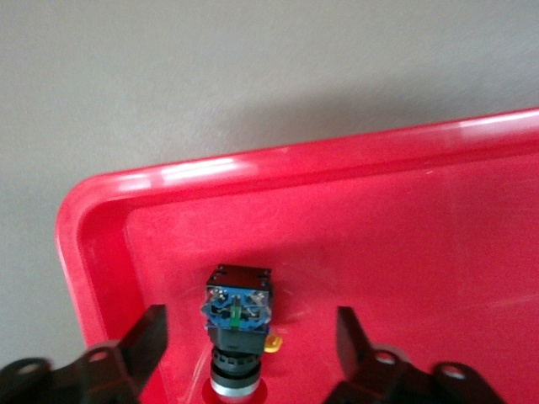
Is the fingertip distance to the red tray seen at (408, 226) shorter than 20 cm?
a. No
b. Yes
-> b.
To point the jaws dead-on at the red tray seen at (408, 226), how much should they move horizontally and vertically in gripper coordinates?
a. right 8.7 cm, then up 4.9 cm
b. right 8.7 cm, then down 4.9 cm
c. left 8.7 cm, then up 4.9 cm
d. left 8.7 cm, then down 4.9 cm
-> a.
